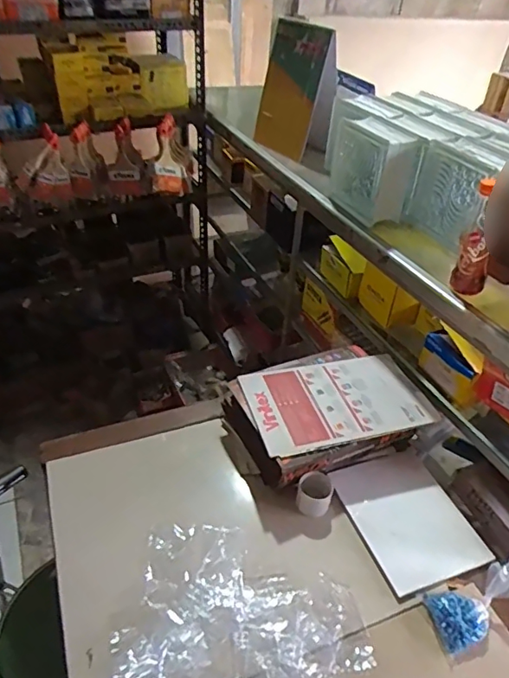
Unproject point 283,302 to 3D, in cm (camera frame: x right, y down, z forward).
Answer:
(9.9, -12.5, 173.9)

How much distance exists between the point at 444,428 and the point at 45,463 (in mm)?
902

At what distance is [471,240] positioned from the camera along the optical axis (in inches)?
34.23

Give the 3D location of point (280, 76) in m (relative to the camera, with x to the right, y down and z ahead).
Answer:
(0.073, -0.725, 1.412)

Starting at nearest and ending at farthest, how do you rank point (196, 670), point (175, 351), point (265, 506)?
point (196, 670) → point (265, 506) → point (175, 351)

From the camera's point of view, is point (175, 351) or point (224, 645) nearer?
point (224, 645)

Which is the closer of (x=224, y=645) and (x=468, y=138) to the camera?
(x=224, y=645)

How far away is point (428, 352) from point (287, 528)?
0.48 meters

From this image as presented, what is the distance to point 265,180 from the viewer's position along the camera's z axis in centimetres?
162.1

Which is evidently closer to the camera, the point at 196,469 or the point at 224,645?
the point at 224,645

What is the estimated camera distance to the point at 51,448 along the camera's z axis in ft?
3.30

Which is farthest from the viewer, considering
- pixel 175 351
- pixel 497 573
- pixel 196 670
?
pixel 175 351

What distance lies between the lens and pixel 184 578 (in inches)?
32.36

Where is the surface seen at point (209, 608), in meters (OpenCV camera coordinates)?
(-0.067, 0.408, 0.775)

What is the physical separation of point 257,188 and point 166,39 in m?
0.69

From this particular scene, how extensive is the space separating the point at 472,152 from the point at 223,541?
2.908 ft

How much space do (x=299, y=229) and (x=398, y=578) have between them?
960 millimetres

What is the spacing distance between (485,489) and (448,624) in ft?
1.28

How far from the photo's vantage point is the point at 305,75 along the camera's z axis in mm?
1361

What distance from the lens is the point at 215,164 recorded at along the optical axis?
2.10 m

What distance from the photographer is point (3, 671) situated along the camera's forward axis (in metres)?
1.01

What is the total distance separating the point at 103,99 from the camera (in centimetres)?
164.6

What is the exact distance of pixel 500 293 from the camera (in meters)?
1.10
